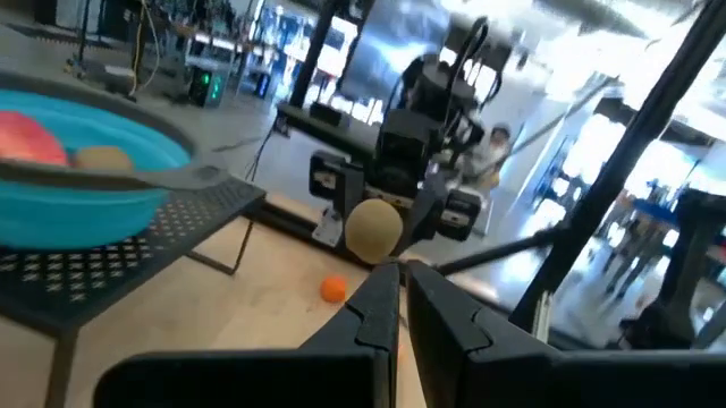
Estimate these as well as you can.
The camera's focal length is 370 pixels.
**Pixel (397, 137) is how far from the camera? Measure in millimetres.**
about 355 mm

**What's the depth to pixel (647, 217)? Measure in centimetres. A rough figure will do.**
about 372 cm

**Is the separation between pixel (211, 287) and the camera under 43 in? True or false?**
true

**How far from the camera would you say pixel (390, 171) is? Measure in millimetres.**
about 382 mm

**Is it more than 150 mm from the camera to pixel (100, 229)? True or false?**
true

